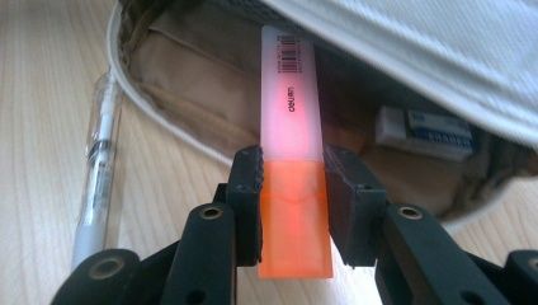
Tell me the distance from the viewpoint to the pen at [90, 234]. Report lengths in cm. 12.9 centimetres
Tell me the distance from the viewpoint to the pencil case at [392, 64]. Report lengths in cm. 8.3 centimetres
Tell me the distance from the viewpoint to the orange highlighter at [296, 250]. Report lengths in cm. 7.4 centimetres
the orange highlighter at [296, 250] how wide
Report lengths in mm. 18 millimetres
